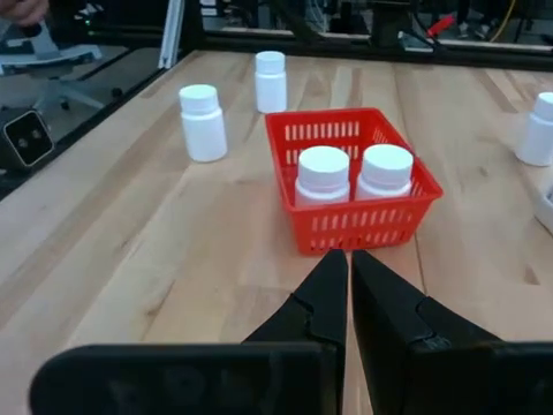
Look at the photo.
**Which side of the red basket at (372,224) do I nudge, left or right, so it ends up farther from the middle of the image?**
left

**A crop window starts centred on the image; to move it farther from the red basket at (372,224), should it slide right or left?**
left

